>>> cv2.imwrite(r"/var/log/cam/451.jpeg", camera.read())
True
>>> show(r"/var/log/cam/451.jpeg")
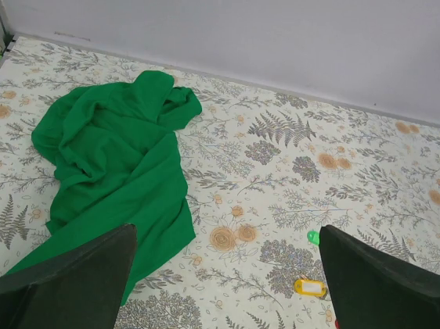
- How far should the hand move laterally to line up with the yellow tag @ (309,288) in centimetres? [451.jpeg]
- 11.5 cm to the right
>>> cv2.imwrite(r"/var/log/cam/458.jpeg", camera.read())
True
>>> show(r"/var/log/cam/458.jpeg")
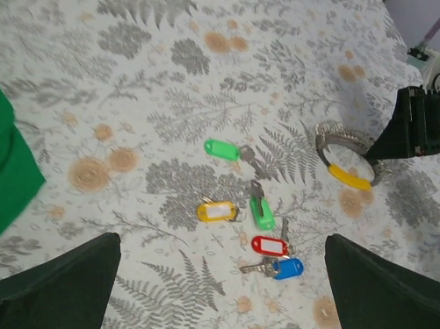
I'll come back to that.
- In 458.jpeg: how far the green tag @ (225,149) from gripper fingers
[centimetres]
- 30.2 cm
